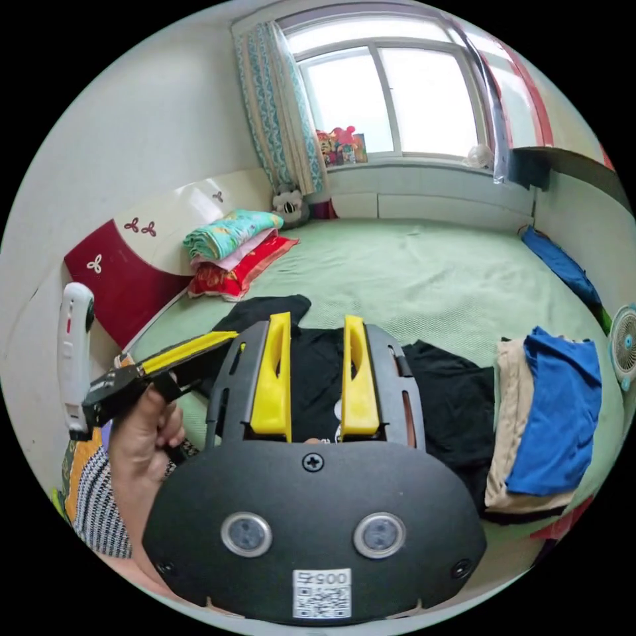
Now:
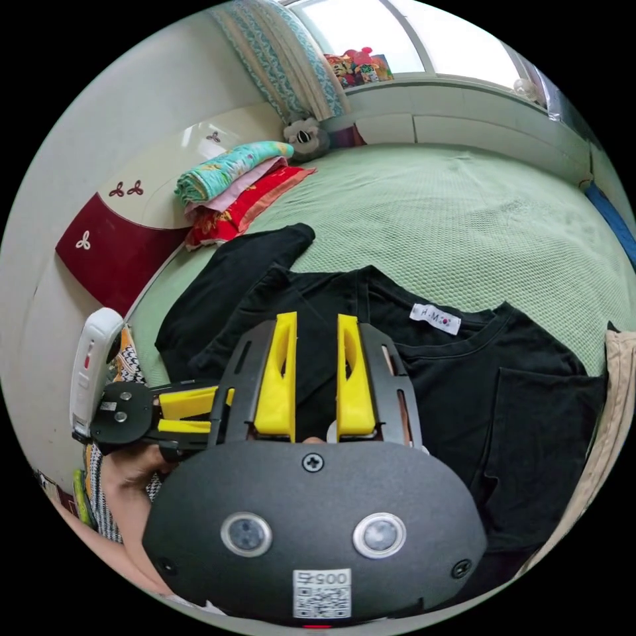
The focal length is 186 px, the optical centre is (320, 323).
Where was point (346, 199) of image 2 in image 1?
[327, 275]
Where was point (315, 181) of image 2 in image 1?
[299, 254]
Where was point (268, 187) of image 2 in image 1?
[264, 254]
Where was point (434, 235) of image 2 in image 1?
[382, 305]
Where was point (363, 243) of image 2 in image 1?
[340, 310]
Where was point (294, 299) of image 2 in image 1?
[303, 343]
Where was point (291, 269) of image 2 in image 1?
[297, 325]
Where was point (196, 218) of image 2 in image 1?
[199, 269]
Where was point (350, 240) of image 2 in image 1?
[332, 308]
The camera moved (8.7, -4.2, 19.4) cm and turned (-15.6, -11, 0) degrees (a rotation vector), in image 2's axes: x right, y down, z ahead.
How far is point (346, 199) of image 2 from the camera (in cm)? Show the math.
Same point in image 1: (327, 275)
Lens distortion: too large to triangulate
Depth by eye ≈ 42.6 cm
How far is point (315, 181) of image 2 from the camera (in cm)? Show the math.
Same point in image 1: (299, 254)
Lens distortion: too large to triangulate
Depth by eye ≈ 63.3 cm
